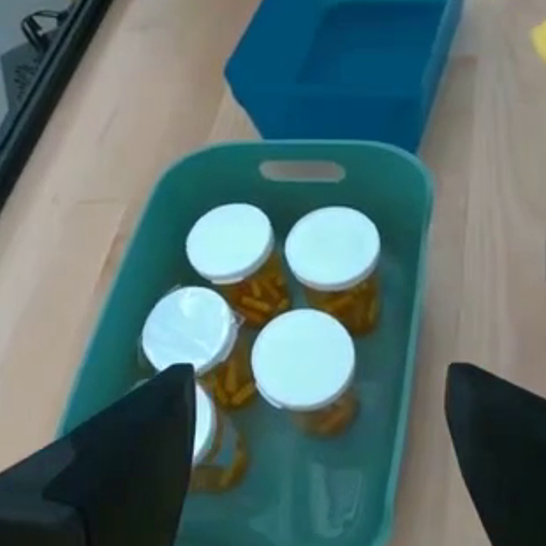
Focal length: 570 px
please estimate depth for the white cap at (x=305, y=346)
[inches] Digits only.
10
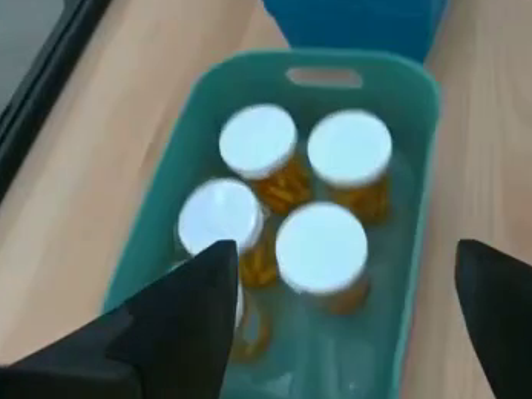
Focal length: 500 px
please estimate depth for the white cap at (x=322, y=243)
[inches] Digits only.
9
